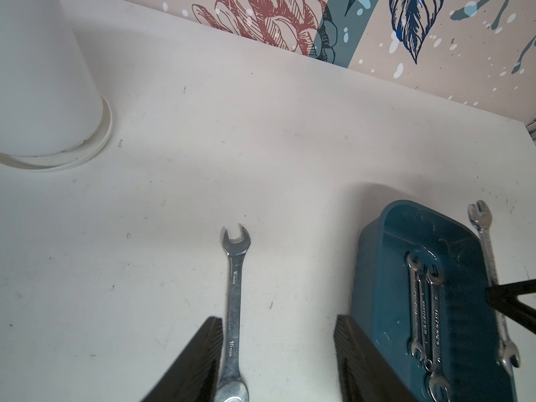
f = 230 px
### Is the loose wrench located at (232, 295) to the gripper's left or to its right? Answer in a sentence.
For alignment with the loose wrench located at (232, 295), the direction of travel is left.

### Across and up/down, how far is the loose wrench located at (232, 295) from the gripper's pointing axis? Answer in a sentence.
To line the gripper up with the loose wrench located at (232, 295) in its own frame, it should move 0.053 m to the left and 0.112 m down.

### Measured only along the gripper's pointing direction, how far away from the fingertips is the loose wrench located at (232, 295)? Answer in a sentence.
The fingertips would draw even with the loose wrench located at (232, 295) after a forward move of 0.111 m.

